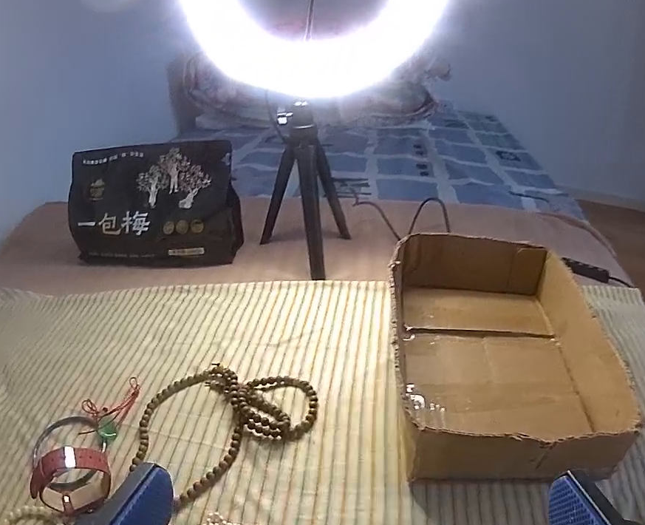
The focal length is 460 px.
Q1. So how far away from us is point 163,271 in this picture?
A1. 552 millimeters.

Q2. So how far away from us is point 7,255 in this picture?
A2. 620 millimeters.

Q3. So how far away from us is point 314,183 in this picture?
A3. 517 millimeters.

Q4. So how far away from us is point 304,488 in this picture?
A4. 282 millimeters.

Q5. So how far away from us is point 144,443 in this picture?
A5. 313 millimeters.

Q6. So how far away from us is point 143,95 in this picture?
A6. 1101 millimeters.

